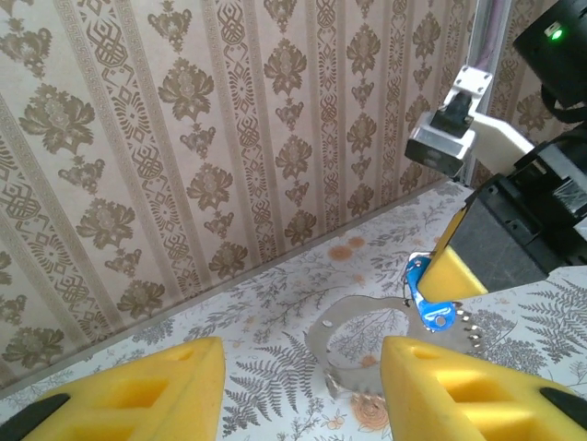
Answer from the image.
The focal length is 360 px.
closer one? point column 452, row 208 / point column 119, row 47 Point column 119, row 47 is in front.
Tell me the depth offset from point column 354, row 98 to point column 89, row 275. Around -11.0cm, I think.
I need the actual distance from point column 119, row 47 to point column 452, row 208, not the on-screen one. Around 61.0cm, point to point.
